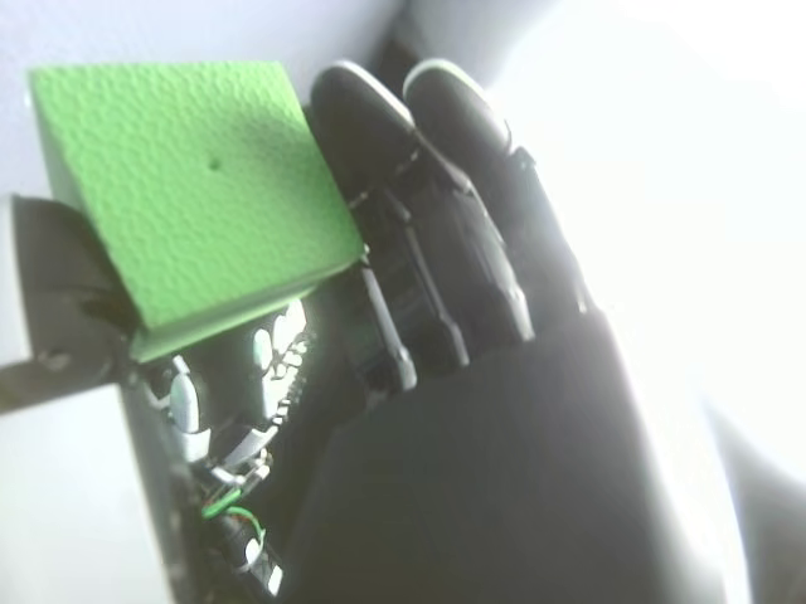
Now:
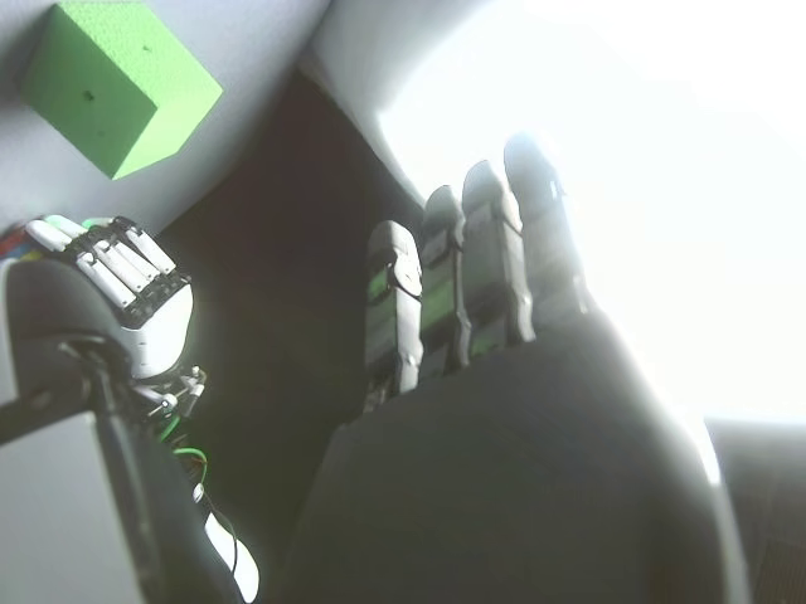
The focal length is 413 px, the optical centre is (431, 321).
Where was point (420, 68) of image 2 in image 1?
[556, 28]
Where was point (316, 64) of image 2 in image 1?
[416, 32]
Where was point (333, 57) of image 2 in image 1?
[437, 21]
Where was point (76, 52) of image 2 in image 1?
out of view
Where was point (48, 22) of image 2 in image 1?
out of view
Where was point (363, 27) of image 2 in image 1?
out of view
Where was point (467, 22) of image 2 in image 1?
out of view
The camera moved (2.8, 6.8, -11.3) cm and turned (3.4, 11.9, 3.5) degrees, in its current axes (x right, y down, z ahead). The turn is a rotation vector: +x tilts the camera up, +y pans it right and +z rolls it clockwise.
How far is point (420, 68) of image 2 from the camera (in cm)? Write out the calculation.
Match in image 1: (556, 28)
Lens distortion: small
Without the rotation = (556, 28) rotated by (-3.4, -11.9, -3.5) degrees = (448, 69)
Shift in x = 448 - 420 = 28 px
Pixels from centre = 448 - 431 = 17 px
Depth = (focal length · move right - pixels from centre · move ahead) / shift = (413 · 2.8 - 17 · (-11.3)) / 28 = (1156.4 - (-192.1)) / 28 = 1348.5 / 28 = 48.2 cm
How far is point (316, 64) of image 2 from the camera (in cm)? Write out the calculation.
Match in image 1: (416, 32)
Lens distortion: small
Without the rotation = (416, 32) rotated by (-3.4, -11.9, -3.5) degrees = (313, 62)
Shift in x = 313 - 316 = -3 px, too small to triangulate
Estimated depth ≈ 53.0 cm
